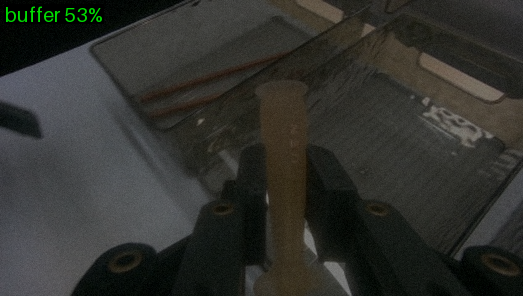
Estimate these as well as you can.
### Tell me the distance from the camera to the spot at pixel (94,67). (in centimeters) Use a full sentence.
The distance between the lens and the spot at pixel (94,67) is 36.3 cm.

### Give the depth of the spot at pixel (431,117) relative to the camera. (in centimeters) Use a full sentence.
Looking through the camera, the spot at pixel (431,117) is about 28.4 cm away.

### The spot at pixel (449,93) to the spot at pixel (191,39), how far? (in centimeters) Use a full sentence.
The straight-line distance between the spot at pixel (449,93) and the spot at pixel (191,39) is 30.2 cm.

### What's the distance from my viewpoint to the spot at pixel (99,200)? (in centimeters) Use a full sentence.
Measured from the camera, the spot at pixel (99,200) is 25.4 cm away.

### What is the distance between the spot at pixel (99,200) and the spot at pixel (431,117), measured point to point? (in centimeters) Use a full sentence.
The spot at pixel (431,117) lies at a distance from the spot at pixel (99,200) of about 34.7 cm.

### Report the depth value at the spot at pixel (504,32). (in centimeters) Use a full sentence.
Seen from the camera, the spot at pixel (504,32) lies at a depth of 37.3 cm.

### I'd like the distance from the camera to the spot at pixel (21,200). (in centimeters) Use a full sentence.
The camera is separated from the spot at pixel (21,200) by 25.7 cm.

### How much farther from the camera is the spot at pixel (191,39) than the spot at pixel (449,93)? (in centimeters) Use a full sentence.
Taking the spot at pixel (449,93) as the reference, the spot at pixel (191,39) is farther away by 5.8 cm.

